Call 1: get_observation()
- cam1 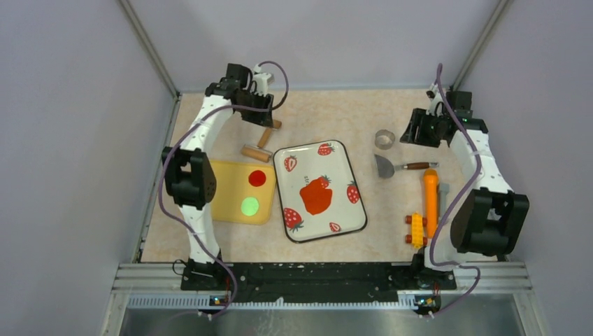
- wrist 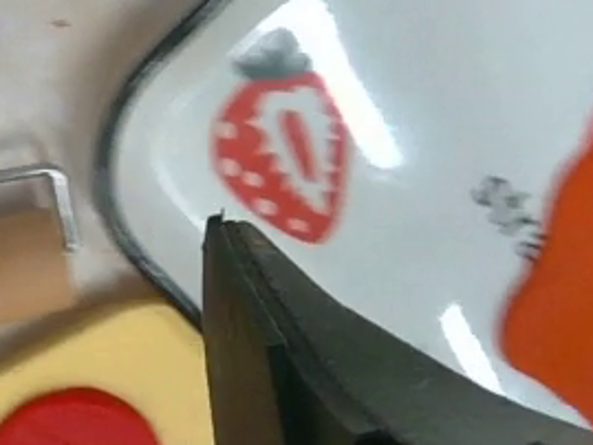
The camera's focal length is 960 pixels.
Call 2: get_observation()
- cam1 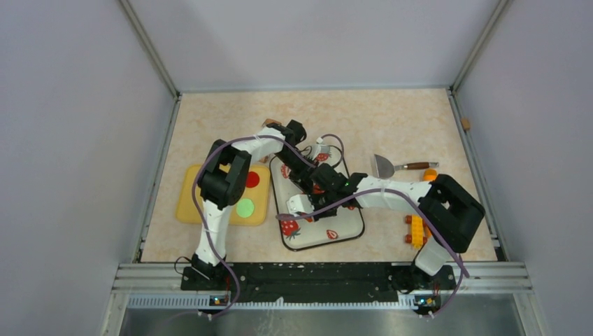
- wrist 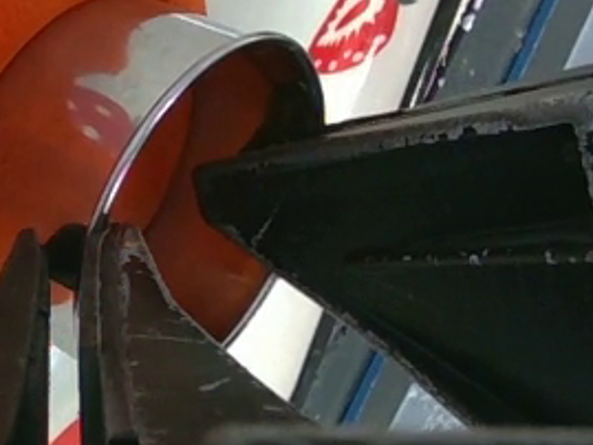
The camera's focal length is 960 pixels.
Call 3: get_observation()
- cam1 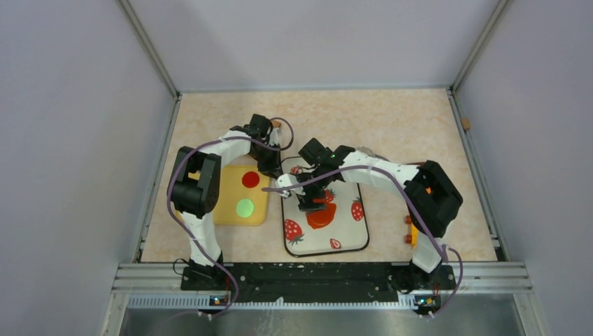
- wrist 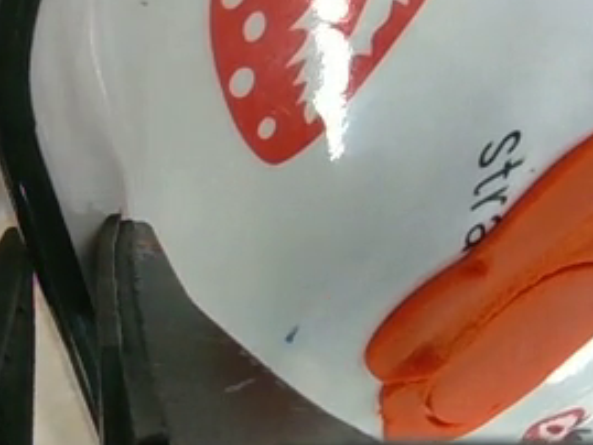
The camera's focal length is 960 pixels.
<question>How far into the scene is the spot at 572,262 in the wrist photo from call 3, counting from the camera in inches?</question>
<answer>11.1 inches</answer>
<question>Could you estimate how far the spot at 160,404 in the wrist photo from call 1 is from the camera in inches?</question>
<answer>12.7 inches</answer>
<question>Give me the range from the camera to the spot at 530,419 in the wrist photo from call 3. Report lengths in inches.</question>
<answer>14.0 inches</answer>
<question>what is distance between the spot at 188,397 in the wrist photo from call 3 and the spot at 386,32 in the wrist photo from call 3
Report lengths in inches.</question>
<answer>3.8 inches</answer>
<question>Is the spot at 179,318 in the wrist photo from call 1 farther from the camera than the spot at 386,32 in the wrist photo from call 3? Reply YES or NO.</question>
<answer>YES</answer>
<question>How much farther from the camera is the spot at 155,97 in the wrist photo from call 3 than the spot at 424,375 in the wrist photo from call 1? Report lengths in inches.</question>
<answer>1.7 inches</answer>
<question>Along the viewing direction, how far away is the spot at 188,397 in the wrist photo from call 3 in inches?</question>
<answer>3.4 inches</answer>
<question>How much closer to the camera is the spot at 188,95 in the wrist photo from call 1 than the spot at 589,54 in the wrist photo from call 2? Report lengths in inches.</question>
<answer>7.1 inches</answer>
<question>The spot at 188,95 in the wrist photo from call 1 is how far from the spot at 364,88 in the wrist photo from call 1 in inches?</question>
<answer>2.3 inches</answer>
